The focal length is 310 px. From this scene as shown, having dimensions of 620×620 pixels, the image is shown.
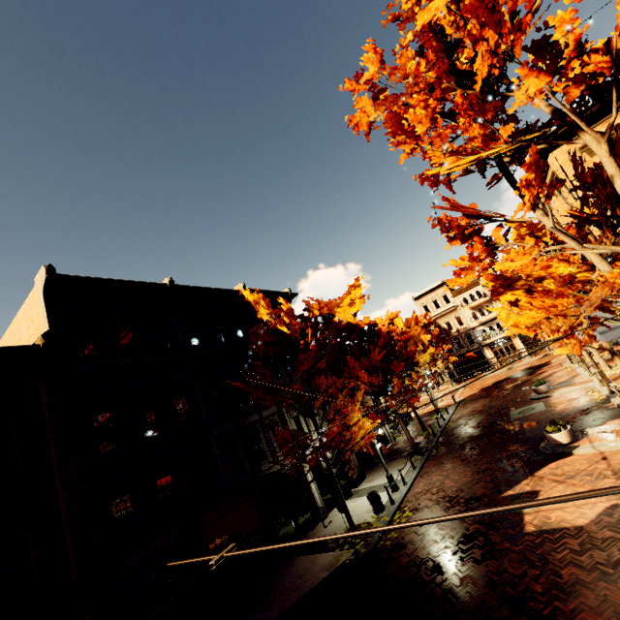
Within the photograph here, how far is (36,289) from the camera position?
40.1 feet

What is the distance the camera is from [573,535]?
27.5 ft

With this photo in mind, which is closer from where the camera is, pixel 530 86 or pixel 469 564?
pixel 530 86

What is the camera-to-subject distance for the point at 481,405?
26.6 m

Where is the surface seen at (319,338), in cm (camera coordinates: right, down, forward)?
(40, 123, 1334)

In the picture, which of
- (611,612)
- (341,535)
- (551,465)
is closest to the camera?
(341,535)

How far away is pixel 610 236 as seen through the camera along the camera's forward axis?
9.28m

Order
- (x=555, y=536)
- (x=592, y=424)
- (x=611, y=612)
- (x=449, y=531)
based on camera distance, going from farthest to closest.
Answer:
(x=592, y=424), (x=449, y=531), (x=555, y=536), (x=611, y=612)

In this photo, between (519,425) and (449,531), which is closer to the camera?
(449,531)

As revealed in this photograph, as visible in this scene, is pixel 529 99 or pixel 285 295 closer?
pixel 529 99

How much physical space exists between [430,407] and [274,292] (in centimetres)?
2429

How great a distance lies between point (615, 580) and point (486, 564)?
2.93m

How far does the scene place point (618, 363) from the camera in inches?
634

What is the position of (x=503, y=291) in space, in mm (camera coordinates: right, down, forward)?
(7155, -699, 11477)

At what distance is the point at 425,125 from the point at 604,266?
683 centimetres

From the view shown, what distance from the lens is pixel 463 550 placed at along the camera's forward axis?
382 inches

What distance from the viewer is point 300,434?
53.0ft

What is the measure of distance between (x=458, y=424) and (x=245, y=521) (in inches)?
764

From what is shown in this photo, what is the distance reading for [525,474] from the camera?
494 inches

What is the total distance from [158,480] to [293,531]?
7.51 m

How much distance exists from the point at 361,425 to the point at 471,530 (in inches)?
211

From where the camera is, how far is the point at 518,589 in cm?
750

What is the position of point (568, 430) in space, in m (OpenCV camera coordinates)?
(10.89, 5.09, 13.08)
